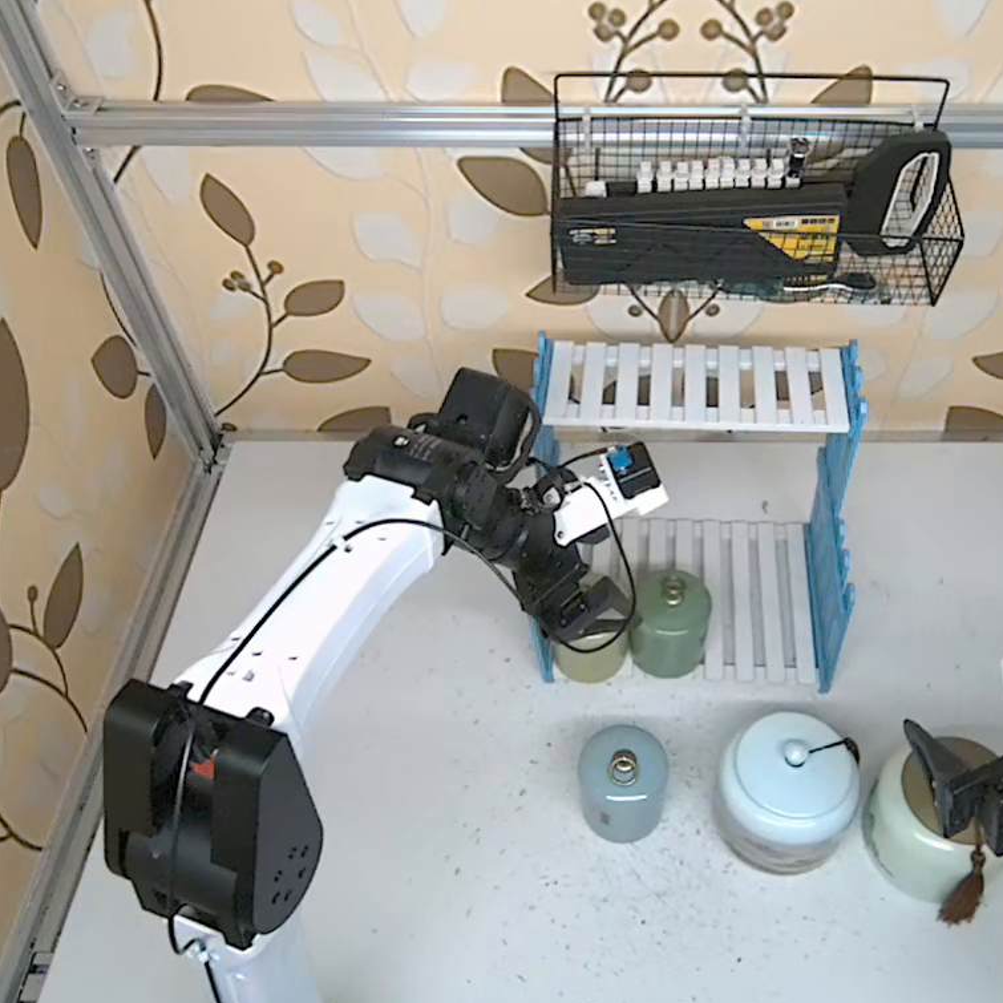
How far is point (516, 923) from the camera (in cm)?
86.1
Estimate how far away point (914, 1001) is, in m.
0.833
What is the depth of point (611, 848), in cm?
90.0
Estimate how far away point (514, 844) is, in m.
0.907
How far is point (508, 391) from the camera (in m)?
0.702
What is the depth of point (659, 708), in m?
0.994
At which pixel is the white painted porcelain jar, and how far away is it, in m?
(787, 783), 0.822 m
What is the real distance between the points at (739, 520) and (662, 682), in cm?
23.0
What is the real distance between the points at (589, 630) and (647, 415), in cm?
21.8
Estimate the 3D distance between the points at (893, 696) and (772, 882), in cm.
23.9
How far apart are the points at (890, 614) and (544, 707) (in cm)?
39.3
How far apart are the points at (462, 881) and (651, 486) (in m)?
0.416
